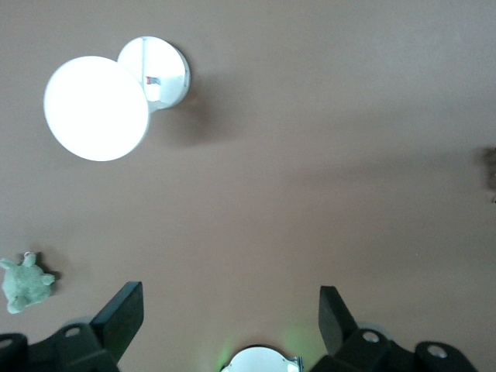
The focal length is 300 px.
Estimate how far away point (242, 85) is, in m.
0.542
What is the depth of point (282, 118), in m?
0.557
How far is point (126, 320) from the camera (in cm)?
13.3
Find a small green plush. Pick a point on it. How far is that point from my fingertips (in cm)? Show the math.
Where the fingertips would meet: pixel (231, 302), depth ≈ 16.4 cm
Small green plush: pixel (25, 282), depth ≈ 63.0 cm
Ahead = object depth - fingertip depth = 63.0 - 16.4 = 46.6 cm
Right of the fingertips ≈ -46.6 cm
Down from the fingertips ≈ 13.5 cm
Straight-line distance = √(ahead² + right² + down²) = √(46.6² + (-46.6)² + 13.5²) = 67.3 cm
